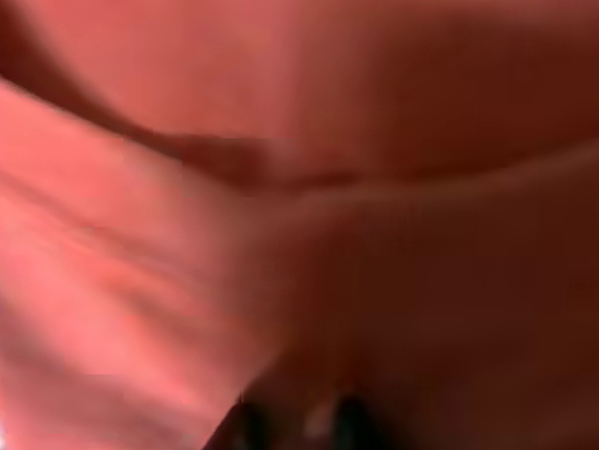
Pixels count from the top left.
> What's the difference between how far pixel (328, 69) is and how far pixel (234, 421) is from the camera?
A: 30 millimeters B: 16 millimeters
A
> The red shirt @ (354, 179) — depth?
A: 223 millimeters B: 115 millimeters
B
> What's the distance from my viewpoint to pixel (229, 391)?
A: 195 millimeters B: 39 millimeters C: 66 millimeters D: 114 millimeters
D
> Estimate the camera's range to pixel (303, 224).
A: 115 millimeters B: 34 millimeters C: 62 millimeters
A
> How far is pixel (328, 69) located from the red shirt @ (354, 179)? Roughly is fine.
22 millimeters
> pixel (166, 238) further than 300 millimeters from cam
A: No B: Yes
A
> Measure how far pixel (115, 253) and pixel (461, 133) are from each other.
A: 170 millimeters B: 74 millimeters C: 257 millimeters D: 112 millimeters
B
